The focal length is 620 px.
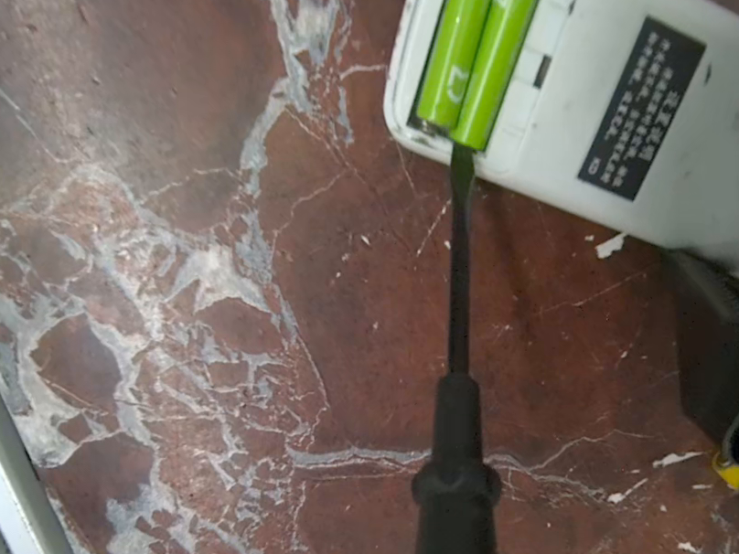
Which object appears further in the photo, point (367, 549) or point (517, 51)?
point (367, 549)

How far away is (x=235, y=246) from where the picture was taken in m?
0.179

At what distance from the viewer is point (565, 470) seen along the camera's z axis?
7.63 inches

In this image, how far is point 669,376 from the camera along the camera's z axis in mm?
188

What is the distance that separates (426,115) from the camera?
0.162 metres

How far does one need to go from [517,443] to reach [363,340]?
0.059 meters

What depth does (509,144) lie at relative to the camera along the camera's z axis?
0.160 metres

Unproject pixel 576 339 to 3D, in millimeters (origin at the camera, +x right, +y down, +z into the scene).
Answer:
(65, 19, 186)

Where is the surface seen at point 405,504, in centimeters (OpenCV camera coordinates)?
(1.2, 7.0, 19.5)

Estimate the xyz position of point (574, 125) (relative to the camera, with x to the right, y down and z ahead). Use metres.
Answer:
(0.053, -0.035, 0.158)

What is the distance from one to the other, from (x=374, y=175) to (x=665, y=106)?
77 millimetres

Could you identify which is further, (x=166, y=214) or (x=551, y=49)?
(x=166, y=214)

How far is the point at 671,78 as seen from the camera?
155 millimetres

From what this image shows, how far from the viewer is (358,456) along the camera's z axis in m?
0.191

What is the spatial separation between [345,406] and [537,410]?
0.061 meters

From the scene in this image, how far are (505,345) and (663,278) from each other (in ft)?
0.173

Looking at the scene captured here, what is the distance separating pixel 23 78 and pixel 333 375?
0.103 m

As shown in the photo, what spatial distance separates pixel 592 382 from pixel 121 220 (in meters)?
0.143

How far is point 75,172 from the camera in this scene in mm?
176

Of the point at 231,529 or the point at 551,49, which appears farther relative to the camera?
the point at 231,529

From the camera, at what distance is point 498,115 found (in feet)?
0.524
